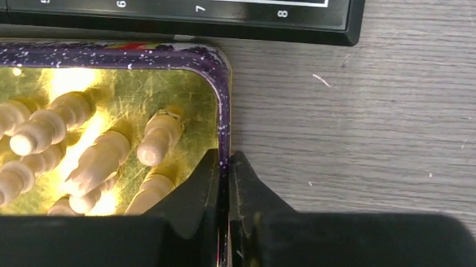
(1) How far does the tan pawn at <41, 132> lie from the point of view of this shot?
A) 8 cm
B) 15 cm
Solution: B) 15 cm
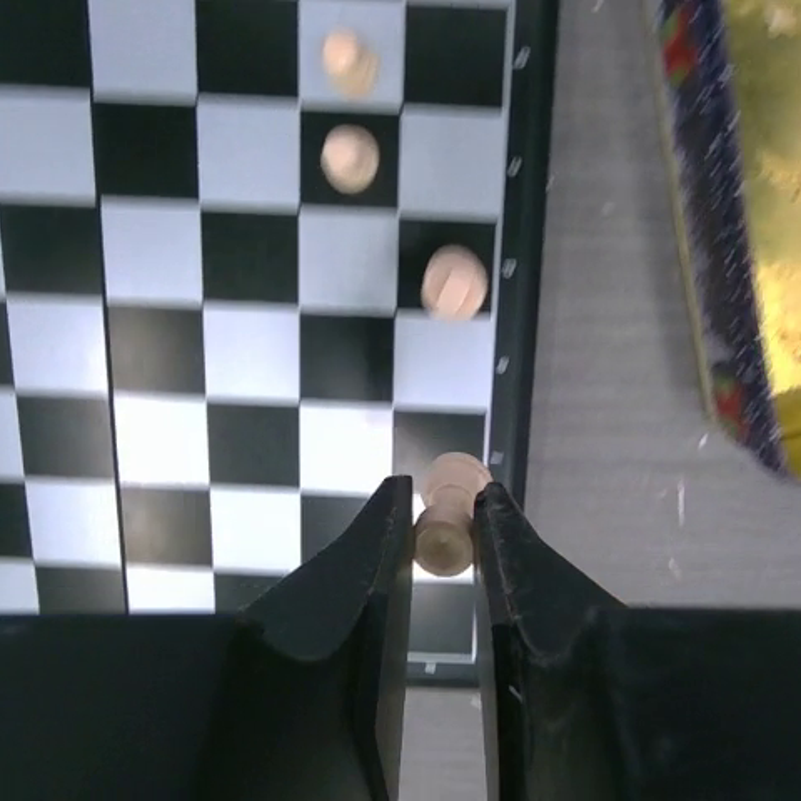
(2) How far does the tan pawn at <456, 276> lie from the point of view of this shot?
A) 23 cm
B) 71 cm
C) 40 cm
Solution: A) 23 cm
